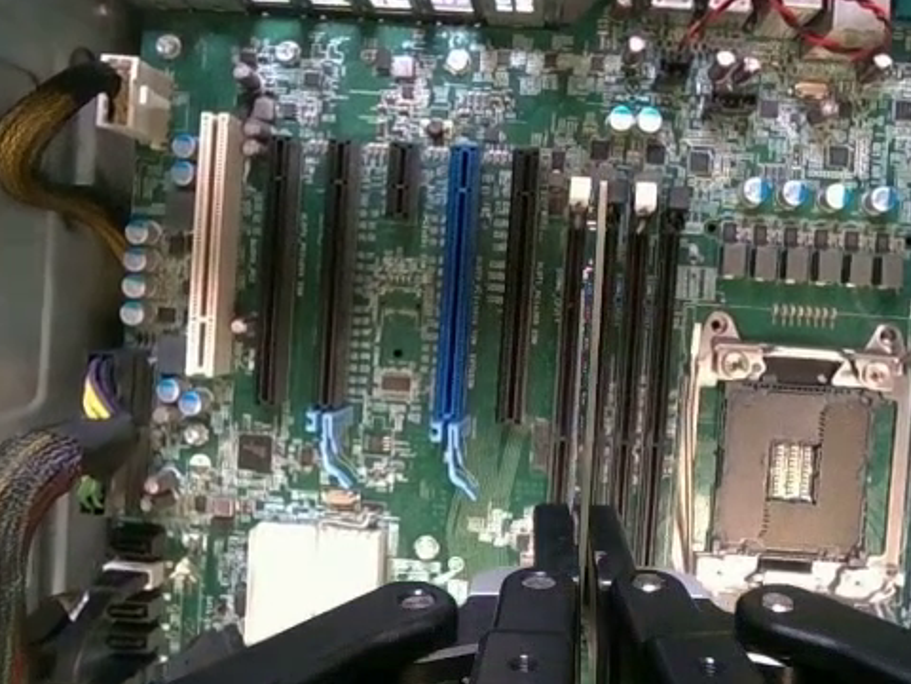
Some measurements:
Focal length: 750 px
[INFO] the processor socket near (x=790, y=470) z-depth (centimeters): 25
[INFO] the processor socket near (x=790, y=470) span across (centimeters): 5
